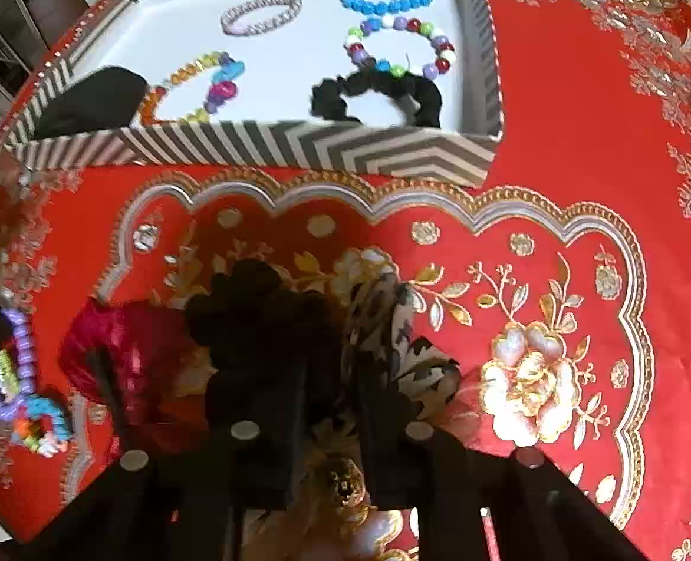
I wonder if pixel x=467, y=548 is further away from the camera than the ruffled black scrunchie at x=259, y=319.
No.
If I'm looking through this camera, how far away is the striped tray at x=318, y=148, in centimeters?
14.7 cm.
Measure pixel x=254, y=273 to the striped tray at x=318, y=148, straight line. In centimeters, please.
5.9 cm.
